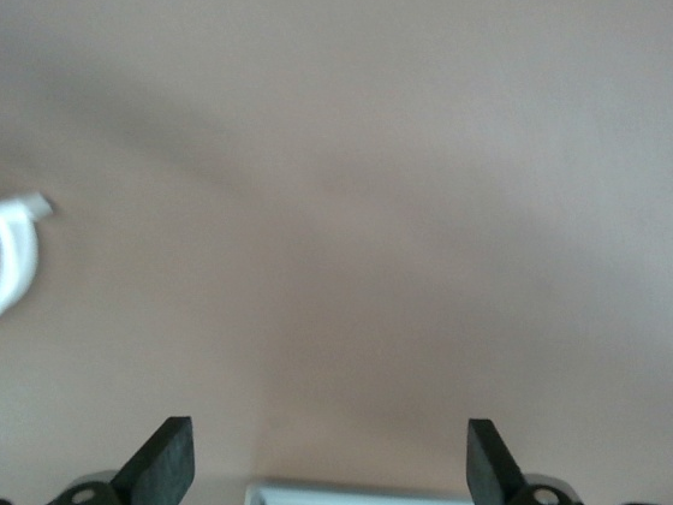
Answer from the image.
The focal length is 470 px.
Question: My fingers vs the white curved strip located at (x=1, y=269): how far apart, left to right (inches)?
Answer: 9.7 inches to the left.

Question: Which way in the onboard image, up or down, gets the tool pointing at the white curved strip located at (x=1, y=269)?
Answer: Up.

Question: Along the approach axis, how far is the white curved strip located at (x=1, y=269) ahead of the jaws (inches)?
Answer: 6.7 inches.

